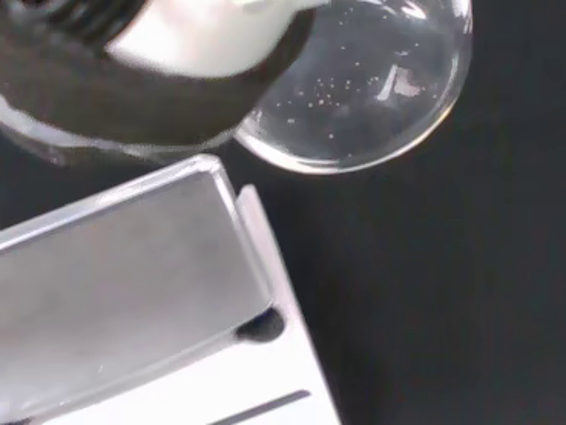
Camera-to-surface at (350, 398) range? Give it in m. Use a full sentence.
The surface at (350, 398) appears at a camera distance of 0.520 m.
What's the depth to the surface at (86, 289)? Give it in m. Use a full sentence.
The surface at (86, 289) lies at roughly 0.575 m from the camera.
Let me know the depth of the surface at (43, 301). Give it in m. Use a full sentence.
The estimated depth of the surface at (43, 301) from the camera is 0.578 m.
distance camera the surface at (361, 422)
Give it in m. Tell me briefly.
The depth of the surface at (361, 422) is 0.508 m.
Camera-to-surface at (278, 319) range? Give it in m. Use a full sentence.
Measured from the camera, the surface at (278, 319) is 0.526 m away.
